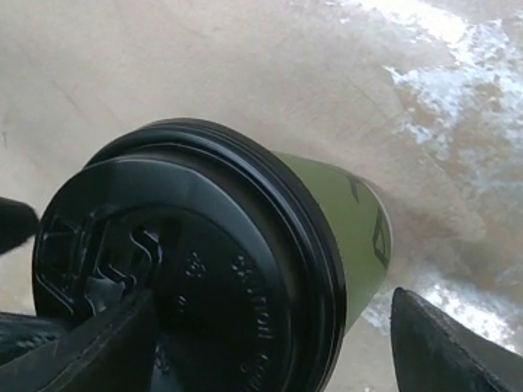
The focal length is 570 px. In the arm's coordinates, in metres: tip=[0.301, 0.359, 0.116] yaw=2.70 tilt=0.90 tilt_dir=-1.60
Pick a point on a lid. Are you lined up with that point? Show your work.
Lid: at (185, 211)
Going straight down, the gripper lands at: (273, 302)
Gap right in the picture: about -0.014 m
Gap up in the picture: about 0.024 m
Picture right, in the arm's axes = (cos(yaw), sin(yaw)) = (cos(2.70), sin(2.70)) = (-0.904, 0.427)
Picture up, in the arm's axes = (-sin(yaw), cos(yaw)) = (-0.427, -0.904)
Move = gap right * picture right + gap up * picture up = -0.014 * (-0.904, 0.427) + 0.024 * (-0.427, -0.904) = (0.002, -0.028) m
Target = tip + move = (0.301, 0.359) + (0.002, -0.028) = (0.303, 0.331) m
Length of the move = sqrt(0.002^2 + (-0.028)^2) = 0.028 m
Lined up (within 0.02 m)? 0.028 >= 0.02, so no
